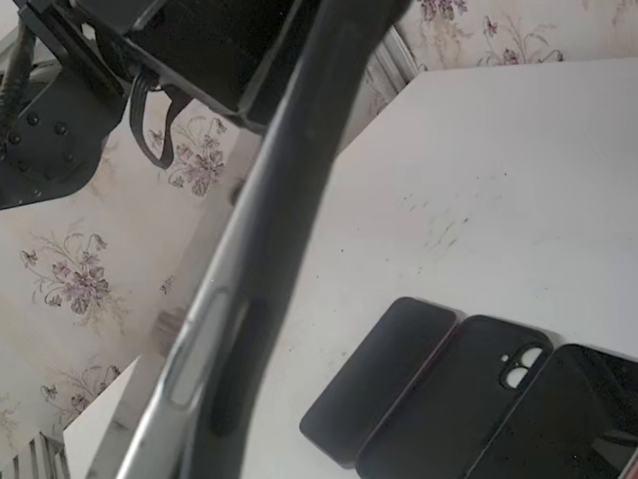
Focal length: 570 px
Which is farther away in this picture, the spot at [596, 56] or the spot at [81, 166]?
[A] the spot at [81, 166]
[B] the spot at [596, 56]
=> B
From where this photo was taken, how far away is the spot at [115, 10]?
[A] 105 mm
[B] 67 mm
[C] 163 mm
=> C
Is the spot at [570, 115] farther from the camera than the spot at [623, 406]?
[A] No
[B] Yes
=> B
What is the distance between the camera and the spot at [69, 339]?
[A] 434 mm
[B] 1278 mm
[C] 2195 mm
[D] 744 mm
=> D
